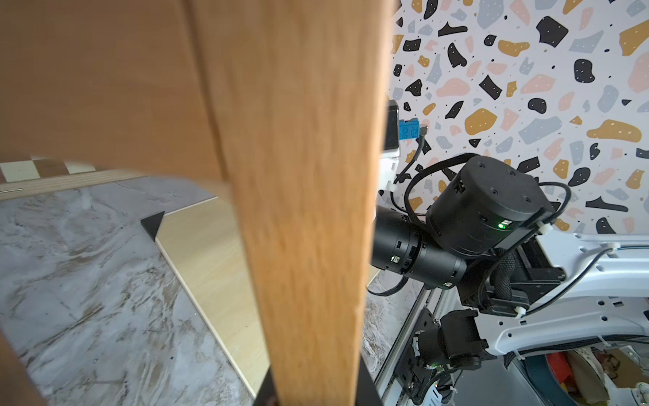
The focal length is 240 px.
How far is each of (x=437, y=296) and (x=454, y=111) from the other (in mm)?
447

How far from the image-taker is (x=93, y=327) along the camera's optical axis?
264mm

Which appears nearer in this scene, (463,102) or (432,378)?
(432,378)

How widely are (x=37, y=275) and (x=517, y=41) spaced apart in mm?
856

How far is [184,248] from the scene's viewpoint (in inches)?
14.06

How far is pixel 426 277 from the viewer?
0.233 meters

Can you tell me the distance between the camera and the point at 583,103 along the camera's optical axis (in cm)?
50.4

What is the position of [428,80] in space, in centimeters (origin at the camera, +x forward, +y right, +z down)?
(63.5, 26.3, -28.6)

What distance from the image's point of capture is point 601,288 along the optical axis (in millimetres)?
242

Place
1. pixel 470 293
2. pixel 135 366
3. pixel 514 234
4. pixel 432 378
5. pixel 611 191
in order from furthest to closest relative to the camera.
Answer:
1. pixel 611 191
2. pixel 432 378
3. pixel 135 366
4. pixel 470 293
5. pixel 514 234

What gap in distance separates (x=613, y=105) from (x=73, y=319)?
906mm

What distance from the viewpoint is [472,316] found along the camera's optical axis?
0.417 metres

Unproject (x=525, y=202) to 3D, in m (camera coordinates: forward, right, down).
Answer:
(0.184, 0.150, 0.000)

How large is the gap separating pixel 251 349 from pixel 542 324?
0.421 metres

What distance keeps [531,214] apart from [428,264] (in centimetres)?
8.5

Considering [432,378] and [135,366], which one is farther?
[432,378]

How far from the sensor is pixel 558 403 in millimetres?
684

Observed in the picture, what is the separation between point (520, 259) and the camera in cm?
23.9

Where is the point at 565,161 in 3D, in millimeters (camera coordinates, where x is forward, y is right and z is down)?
(550, 532, -84)

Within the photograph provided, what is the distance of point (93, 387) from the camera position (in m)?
0.241

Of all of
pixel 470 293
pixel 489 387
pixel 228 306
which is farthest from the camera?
pixel 489 387

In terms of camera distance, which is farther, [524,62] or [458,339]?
[524,62]

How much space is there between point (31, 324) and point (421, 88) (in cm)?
78.7
